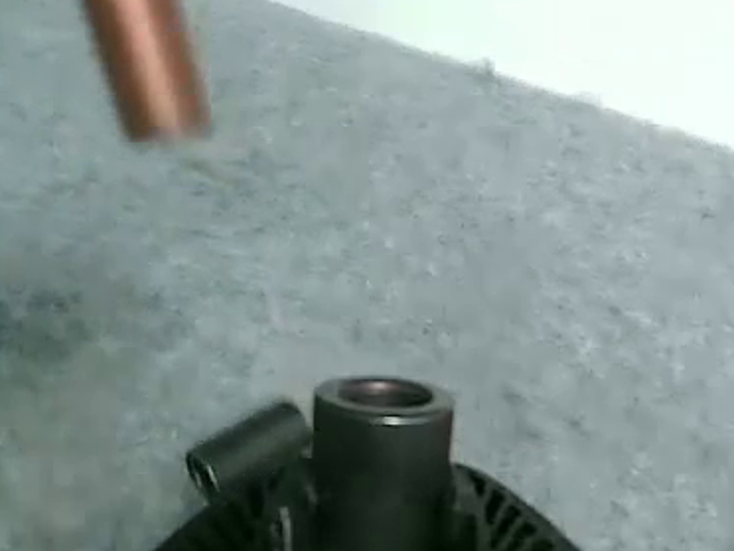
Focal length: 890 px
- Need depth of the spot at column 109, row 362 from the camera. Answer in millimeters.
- roughly 301 millimeters
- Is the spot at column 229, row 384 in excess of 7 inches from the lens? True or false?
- true
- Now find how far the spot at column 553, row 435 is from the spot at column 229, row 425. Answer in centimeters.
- roughly 10.3 centimeters
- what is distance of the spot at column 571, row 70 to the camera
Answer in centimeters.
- roughly 47.4 centimeters
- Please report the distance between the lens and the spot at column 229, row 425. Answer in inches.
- roughly 11.0 inches
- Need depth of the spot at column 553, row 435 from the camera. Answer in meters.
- roughly 0.282 meters
